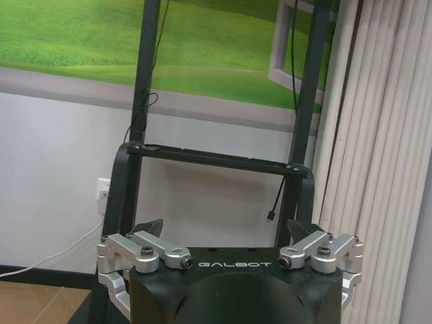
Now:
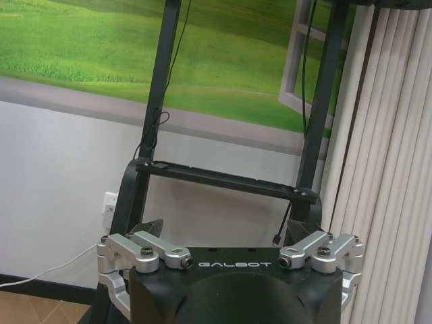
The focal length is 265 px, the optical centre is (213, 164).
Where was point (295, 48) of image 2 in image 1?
[283, 22]
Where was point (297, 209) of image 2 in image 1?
[290, 183]
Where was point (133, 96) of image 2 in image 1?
[120, 79]
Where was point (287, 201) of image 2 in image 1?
[281, 177]
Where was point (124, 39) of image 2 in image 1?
[107, 19]
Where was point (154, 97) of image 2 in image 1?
[141, 78]
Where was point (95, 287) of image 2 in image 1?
[94, 273]
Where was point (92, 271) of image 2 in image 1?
[91, 257]
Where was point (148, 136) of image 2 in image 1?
[137, 118]
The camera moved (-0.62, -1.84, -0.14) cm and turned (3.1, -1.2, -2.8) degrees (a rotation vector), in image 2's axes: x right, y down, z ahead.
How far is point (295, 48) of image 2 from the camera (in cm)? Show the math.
Same point in image 1: (283, 22)
Lens distortion: small
With the camera's turn undone = (283, 22) rotated by (-3.1, 1.2, 2.8) degrees = (293, 43)
Disparity in y = 43 - 48 = -5 px, too small to triangulate
Depth by eye ≈ 94.5 cm
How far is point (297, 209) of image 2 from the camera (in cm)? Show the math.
Same point in image 1: (290, 183)
Lens distortion: small
With the camera's turn undone = (290, 183) rotated by (-3.1, 1.2, 2.8) degrees = (295, 202)
Disparity in y = 202 - 209 = -7 px, too small to triangulate
Depth by eye ≈ 84.7 cm
